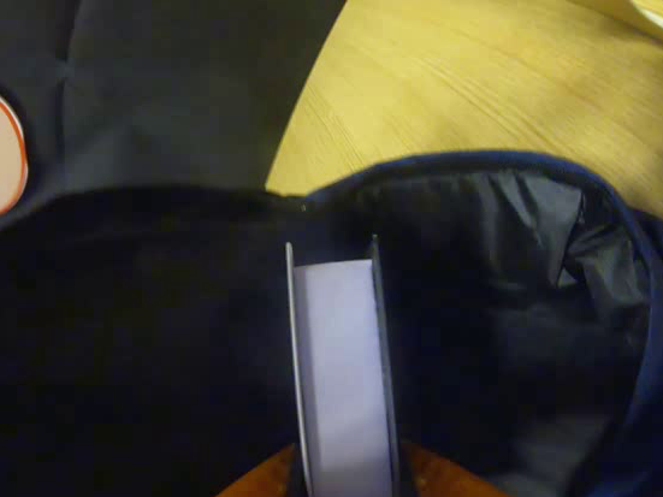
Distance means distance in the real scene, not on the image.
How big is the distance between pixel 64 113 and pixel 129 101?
87 millimetres

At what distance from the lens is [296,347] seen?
13.2 cm

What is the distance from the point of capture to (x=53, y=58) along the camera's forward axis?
11.75 inches

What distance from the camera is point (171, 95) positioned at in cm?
42.7

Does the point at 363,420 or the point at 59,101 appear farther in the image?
the point at 59,101

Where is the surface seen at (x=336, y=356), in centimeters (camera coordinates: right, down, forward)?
(0.2, 4.2, 12.9)

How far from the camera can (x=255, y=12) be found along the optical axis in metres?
0.38

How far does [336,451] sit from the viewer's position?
110 mm

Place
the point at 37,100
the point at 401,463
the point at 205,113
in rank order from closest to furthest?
the point at 401,463, the point at 37,100, the point at 205,113

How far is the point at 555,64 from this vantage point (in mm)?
177

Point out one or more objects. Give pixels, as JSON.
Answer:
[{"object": "schoolbag", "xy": [518, 267]}]

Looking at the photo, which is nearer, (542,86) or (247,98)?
(542,86)

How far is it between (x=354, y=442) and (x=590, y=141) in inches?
7.78

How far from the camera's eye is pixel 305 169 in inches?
19.27

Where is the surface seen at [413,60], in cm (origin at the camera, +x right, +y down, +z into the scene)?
(7.0, -18.8, 29.7)

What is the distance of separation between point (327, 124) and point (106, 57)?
0.28 metres

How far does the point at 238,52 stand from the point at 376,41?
176 millimetres

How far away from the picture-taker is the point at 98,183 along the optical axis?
481mm
